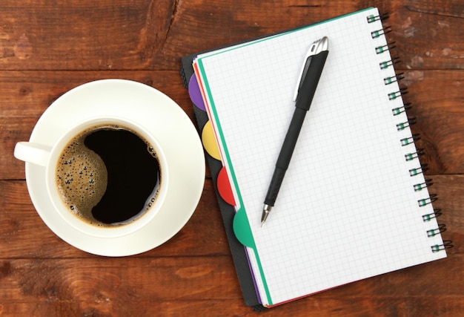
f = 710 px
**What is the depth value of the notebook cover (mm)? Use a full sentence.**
Judging by eye, the notebook cover is 553 mm from the camera.

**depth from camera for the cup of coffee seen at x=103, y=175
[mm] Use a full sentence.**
Judging by eye, the cup of coffee seen at x=103, y=175 is 517 mm from the camera.

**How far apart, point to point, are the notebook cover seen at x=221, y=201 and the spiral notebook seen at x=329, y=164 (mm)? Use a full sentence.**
The direct distance between the notebook cover seen at x=221, y=201 and the spiral notebook seen at x=329, y=164 works out to 88 mm.

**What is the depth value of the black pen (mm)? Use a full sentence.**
The depth at the black pen is 529 mm.

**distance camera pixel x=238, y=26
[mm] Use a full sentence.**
Along the camera's viewing axis, pixel x=238, y=26 is 557 mm out.

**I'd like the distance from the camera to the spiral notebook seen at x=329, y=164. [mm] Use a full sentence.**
The distance from the camera to the spiral notebook seen at x=329, y=164 is 539 mm.

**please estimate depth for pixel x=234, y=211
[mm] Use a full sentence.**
Measured from the camera, pixel x=234, y=211 is 553 mm away.

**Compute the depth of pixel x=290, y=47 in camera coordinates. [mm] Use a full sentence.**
From the lens, pixel x=290, y=47 is about 536 mm away.

